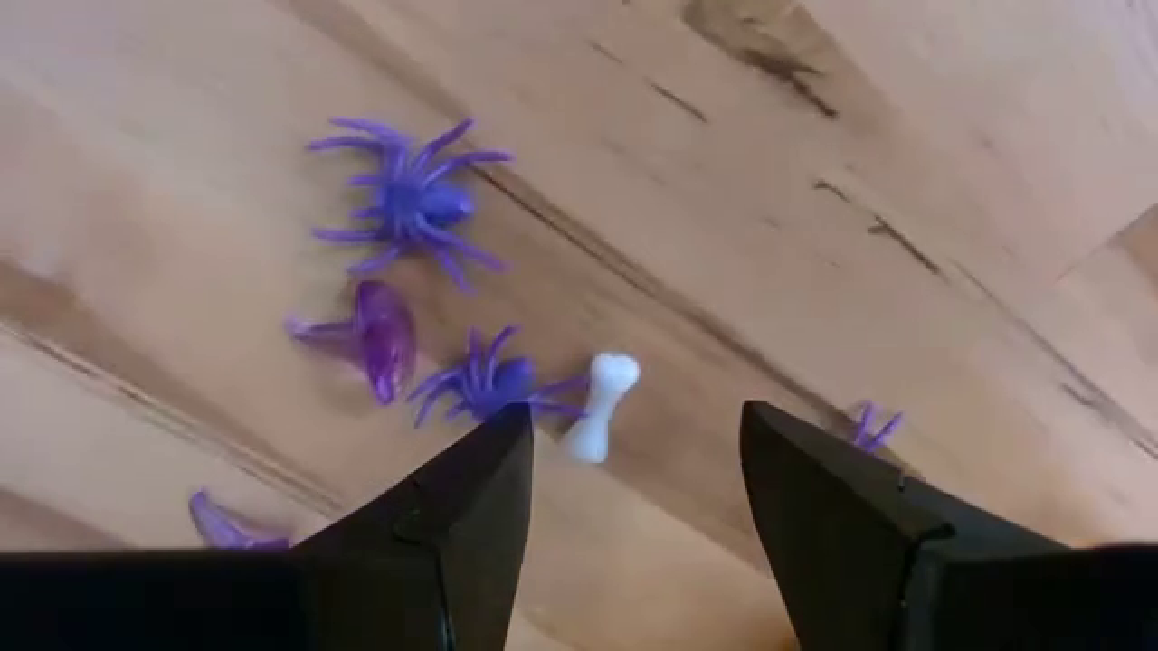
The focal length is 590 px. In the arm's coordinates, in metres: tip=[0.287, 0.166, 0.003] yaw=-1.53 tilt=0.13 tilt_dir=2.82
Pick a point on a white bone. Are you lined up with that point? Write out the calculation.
White bone: pixel (603, 405)
Going straight down, the gripper lands at: (644, 394)
Offset right in the image ≈ -0.008 m
Offset up in the image ≈ -0.002 m
Image right, in the arm's axes = (cos(yaw), sin(yaw)) = (cos(-1.53), sin(-1.53)) = (0.041, -0.999)
Image up, in the arm's axes = (-sin(yaw), cos(yaw)) = (0.999, 0.041)
Move = offset right × image right + offset up × image up = -0.008 × (0.041, -0.999) + (-0.002) × (0.999, 0.041) = (-0.002, 0.008) m
Target = tip + move = (0.287, 0.166) + (-0.002, 0.008) = (0.285, 0.174) m
Distance to move = √((-0.002)² + 0.008²) = 0.008 m
Lined up (within 0.02 m)? 0.008 < 0.02, so yes
